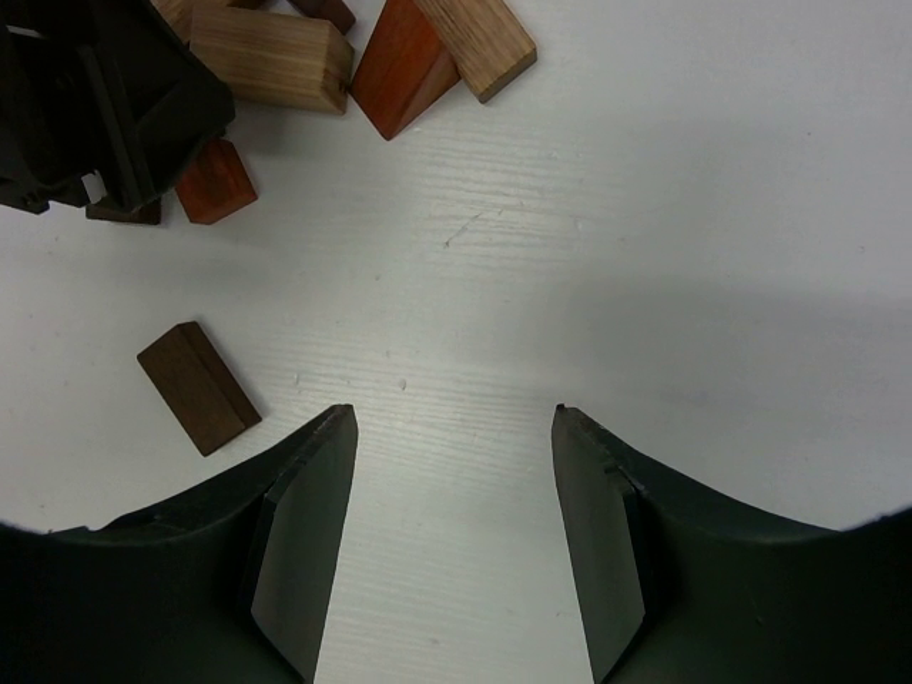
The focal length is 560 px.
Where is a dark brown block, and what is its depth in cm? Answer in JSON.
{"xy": [181, 362], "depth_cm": 26.4}
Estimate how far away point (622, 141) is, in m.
0.232
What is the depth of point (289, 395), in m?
0.270
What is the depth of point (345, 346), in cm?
26.3
